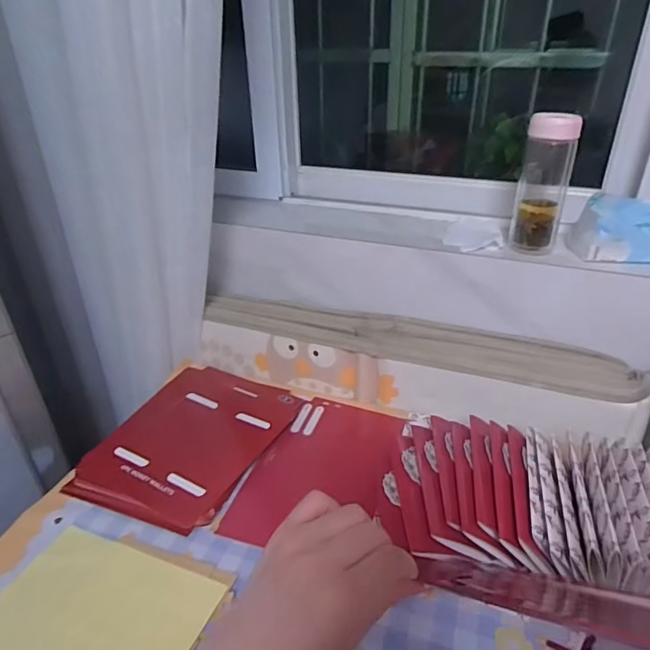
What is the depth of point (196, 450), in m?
0.680
